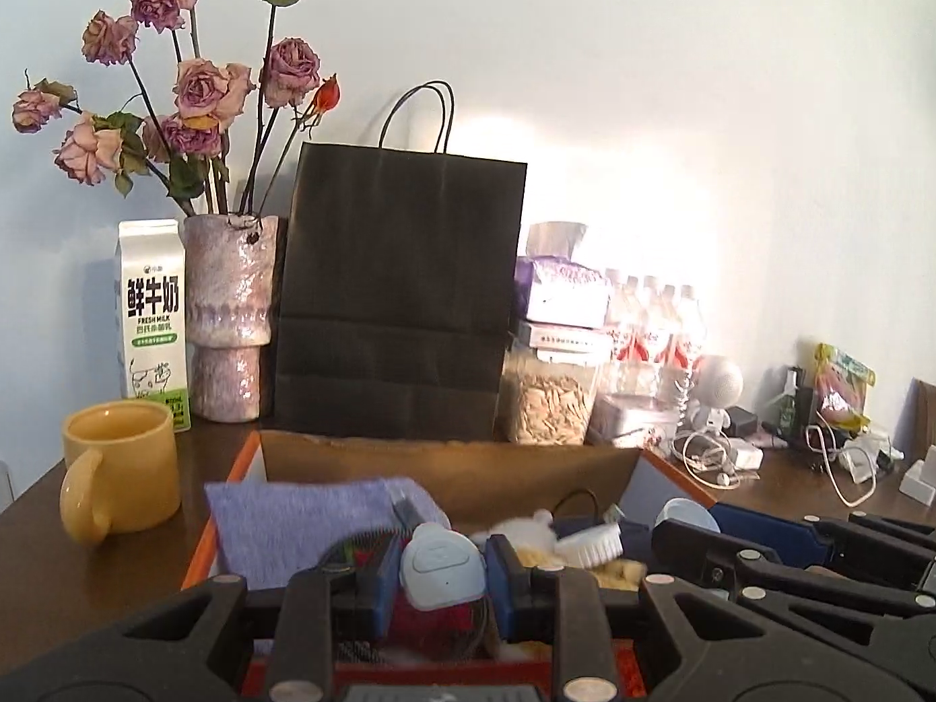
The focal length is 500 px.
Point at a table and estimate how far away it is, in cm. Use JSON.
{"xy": [44, 579], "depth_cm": 24.7}
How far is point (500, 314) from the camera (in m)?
0.539
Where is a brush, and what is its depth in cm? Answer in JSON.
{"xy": [592, 542], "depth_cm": 27.1}
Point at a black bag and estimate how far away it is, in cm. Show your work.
Position in the image: (400, 290)
Edges: (281, 286), (513, 305)
Apparent size = √((513 - 281)² + (305 - 286)²) = 233 px
Physical size ≈ 25.4 cm
Depth = focal length · physical size / apparent size = 500 · 25.4 / 233 = 54.5 cm
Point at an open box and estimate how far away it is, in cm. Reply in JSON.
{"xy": [448, 455], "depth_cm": 38.5}
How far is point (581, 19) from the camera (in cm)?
52.0
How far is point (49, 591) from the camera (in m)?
0.238
